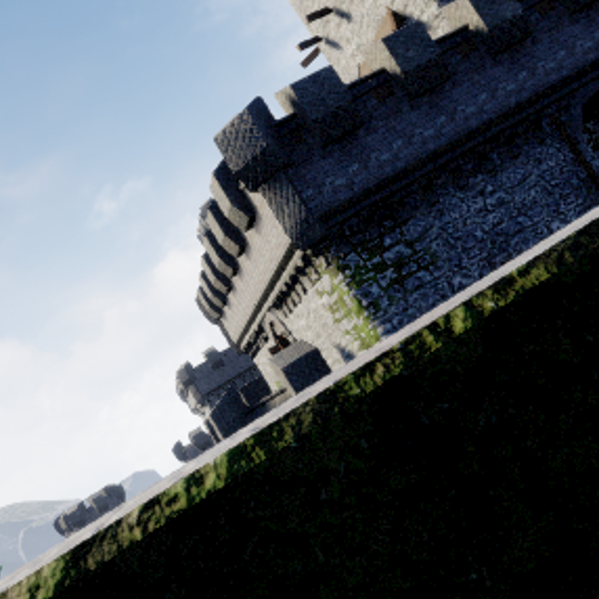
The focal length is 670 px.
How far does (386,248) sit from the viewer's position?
60.6ft

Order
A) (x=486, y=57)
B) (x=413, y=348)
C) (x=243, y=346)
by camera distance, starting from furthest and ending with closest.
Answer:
(x=243, y=346)
(x=486, y=57)
(x=413, y=348)

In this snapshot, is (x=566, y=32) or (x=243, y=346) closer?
(x=566, y=32)

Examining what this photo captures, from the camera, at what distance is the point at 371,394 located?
134 cm

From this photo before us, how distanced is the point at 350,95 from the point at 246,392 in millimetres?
17491

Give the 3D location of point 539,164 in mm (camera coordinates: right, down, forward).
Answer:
(6966, -3890, 19888)

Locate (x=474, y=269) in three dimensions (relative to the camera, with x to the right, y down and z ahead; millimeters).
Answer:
(4845, -809, 18797)

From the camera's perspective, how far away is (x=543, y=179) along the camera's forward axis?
19.8 meters

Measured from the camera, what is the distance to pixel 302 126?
59.9ft

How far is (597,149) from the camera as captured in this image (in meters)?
32.8

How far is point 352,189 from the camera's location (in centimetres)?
1816

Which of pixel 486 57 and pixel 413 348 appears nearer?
pixel 413 348

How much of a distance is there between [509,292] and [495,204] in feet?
61.7

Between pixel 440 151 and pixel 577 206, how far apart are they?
4.44m

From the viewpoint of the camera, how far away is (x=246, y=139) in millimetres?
17717

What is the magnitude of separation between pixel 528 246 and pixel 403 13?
45.3 ft

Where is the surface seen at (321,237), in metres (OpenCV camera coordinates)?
(0.58, -1.60, 17.82)

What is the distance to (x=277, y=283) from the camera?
75.5 feet

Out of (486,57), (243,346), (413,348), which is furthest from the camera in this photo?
(243,346)

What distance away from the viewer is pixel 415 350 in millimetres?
1398

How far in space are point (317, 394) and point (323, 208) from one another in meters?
16.7

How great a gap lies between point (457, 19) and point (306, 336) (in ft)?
37.0
